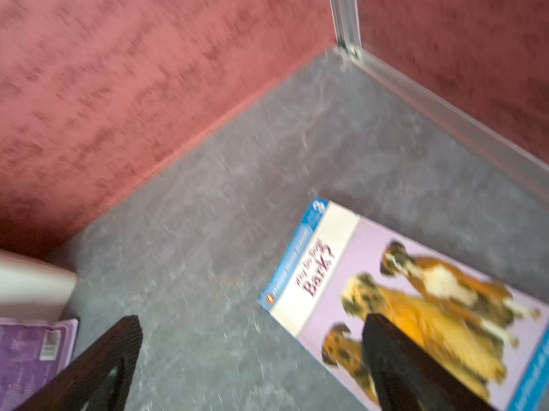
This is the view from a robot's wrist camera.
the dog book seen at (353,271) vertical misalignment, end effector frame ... Down 10.4cm
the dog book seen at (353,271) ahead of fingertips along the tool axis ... 14.2cm
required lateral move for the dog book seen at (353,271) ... Right
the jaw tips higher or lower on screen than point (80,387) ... Higher
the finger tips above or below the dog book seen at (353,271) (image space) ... Below
